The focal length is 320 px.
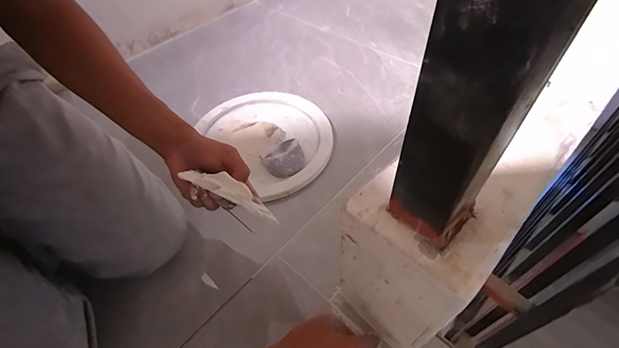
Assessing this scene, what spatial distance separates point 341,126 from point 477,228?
0.466m

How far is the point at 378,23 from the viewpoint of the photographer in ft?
3.288

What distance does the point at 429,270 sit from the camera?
0.819 ft

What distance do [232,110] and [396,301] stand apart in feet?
1.824

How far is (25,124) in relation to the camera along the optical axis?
386 millimetres

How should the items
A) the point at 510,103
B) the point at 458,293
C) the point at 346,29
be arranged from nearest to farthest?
1. the point at 510,103
2. the point at 458,293
3. the point at 346,29

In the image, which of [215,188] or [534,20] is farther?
[215,188]

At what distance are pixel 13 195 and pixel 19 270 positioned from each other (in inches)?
3.60

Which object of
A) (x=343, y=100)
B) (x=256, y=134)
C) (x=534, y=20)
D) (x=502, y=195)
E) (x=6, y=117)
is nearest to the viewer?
(x=534, y=20)

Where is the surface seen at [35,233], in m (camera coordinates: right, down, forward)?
(-0.351, 0.076, 0.408)

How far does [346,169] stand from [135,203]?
1.193ft

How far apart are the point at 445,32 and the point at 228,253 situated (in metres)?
0.474

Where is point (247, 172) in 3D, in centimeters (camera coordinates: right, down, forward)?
(-7.6, -0.2, 39.1)

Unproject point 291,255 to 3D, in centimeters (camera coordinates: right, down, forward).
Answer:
(-2.9, 13.2, 51.7)

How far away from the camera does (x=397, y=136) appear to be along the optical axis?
65.5 cm

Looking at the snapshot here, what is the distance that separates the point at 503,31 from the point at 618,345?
2.024 metres

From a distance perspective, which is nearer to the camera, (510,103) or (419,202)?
(510,103)

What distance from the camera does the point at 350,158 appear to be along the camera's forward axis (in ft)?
2.088

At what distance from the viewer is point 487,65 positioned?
0.144m

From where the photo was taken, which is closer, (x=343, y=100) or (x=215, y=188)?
(x=215, y=188)

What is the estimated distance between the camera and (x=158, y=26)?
91.4 centimetres

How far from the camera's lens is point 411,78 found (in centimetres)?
80.9

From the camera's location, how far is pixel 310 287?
1.583ft
